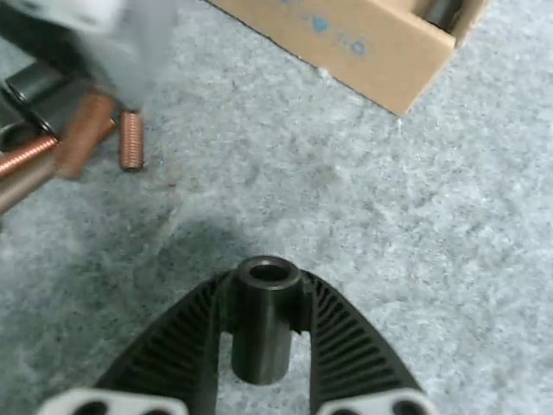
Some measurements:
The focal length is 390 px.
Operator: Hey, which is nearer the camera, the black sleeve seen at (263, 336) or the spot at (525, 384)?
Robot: the black sleeve seen at (263, 336)
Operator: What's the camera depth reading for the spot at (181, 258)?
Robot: 0.160 meters
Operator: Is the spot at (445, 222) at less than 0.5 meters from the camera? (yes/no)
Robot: yes
